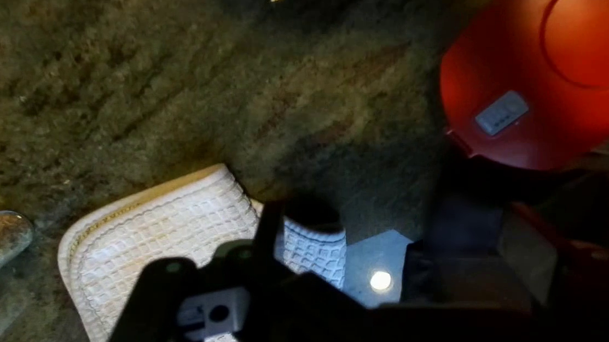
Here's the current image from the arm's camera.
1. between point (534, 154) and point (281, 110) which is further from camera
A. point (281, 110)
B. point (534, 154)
A
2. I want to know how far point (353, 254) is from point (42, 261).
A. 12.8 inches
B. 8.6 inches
A
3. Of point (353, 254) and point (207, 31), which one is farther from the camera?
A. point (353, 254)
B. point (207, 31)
A
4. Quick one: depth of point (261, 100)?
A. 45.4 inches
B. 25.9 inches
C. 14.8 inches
C
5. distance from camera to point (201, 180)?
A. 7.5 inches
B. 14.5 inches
B
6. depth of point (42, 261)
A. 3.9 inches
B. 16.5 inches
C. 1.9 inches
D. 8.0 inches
B
